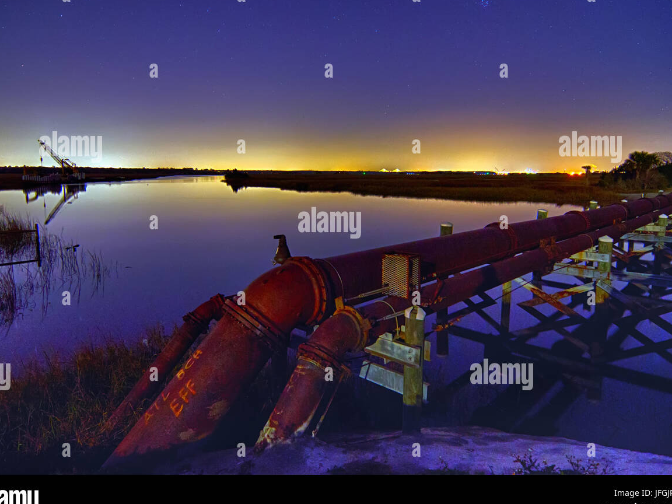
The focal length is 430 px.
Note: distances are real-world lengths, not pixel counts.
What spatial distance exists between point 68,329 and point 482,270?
969 centimetres

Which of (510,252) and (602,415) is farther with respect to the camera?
(510,252)

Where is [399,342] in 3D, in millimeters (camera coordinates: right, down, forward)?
(747, 1056, 5029)

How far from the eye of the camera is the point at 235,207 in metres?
42.8

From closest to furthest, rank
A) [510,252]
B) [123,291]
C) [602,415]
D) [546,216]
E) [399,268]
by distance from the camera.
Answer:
[399,268] < [602,415] < [510,252] < [546,216] < [123,291]

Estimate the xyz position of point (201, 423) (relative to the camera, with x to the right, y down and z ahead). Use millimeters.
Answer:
(-1375, 1748, 4351)

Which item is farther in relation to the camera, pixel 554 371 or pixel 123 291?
pixel 123 291

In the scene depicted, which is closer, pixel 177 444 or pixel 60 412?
pixel 177 444

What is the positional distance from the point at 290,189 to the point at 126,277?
59.5 m

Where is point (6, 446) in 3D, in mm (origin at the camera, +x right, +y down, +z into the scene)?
(-3959, 2333, 5076)

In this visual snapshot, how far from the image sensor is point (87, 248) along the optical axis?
20380mm

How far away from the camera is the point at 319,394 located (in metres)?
4.36

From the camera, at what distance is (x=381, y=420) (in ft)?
20.7

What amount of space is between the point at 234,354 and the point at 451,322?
4.01m

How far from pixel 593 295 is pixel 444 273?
19.5 ft

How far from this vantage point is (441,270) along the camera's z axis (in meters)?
6.37

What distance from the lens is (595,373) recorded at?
781 cm

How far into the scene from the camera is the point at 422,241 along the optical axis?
655 centimetres

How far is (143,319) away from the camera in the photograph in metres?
11.2

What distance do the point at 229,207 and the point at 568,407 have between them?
3952cm

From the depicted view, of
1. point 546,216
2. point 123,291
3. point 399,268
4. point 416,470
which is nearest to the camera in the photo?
point 416,470

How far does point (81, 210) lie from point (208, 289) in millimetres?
28835

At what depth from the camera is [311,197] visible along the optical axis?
181 feet
